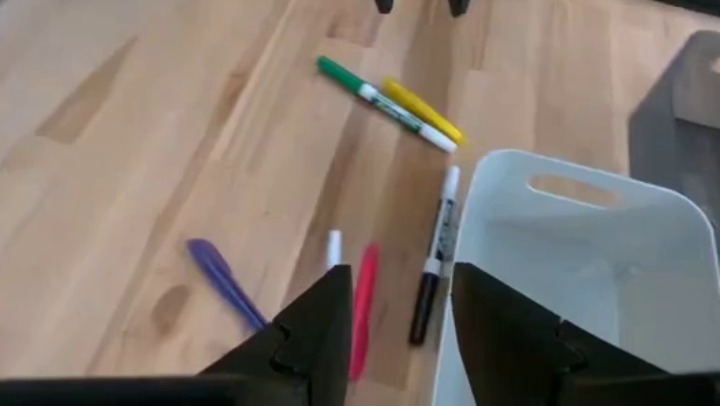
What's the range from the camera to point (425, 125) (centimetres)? 34.6 centimetres.
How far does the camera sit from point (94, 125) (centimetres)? 32.9 centimetres.
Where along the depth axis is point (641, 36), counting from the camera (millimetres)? 436 millimetres.
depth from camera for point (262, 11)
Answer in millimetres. 401 millimetres.
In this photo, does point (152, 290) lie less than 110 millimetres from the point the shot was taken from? No.
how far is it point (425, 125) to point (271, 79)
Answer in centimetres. 13.2 centimetres.
